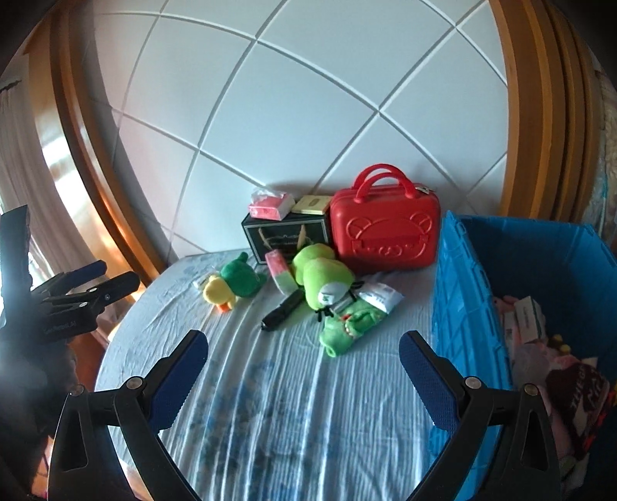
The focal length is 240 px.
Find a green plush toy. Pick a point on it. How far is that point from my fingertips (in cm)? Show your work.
Where the fingertips would meet: at (305, 328), depth ≈ 12.9 cm
Green plush toy: at (326, 279), depth ≈ 57.2 cm
Ahead = object depth - fingertip depth = 57.2 - 12.9 = 44.3 cm
Right of the fingertips ≈ 5.4 cm
Down from the fingertips ≈ 0.2 cm
Total distance = √(ahead² + right² + down²) = √(44.3² + 5.4² + 0.2²) = 44.6 cm
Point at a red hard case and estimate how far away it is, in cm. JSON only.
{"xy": [386, 227], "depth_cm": 57.2}
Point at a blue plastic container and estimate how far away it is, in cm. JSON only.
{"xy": [500, 242], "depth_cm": 33.1}
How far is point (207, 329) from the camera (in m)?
0.661
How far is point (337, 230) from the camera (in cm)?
61.4
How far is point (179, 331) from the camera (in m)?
0.676
